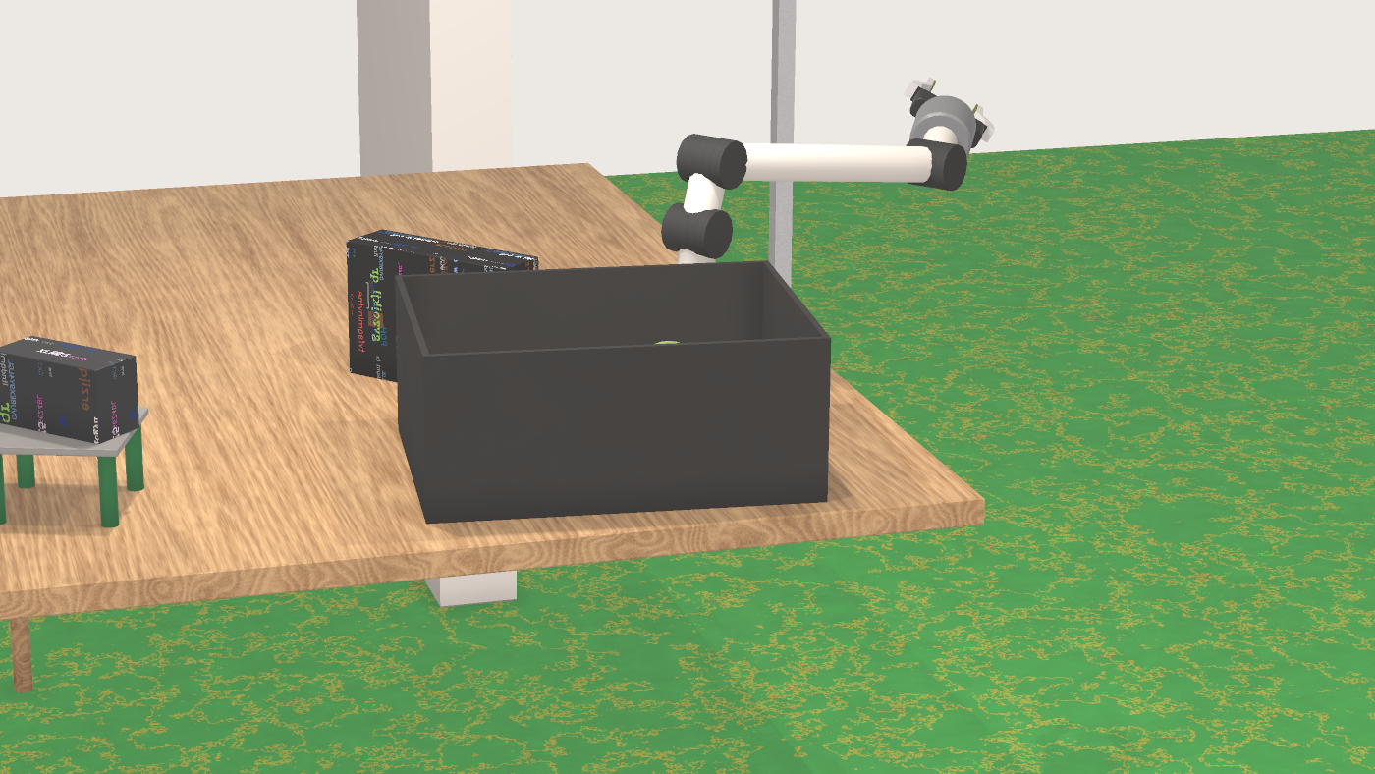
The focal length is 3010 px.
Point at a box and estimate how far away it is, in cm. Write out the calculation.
Position in the image: (68, 389)
Edges: (60, 435), (77, 345)
Span in pixels = √((77 - 60)² + (435 - 345)²) = 92 px
Actual span ≈ 9.0 cm
Depth = focal length × actual span / span in pixels = 3010 × 9.0 / 92 = 294.5 cm
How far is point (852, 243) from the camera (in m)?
7.18
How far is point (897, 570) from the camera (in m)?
5.08
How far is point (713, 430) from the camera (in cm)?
295.6
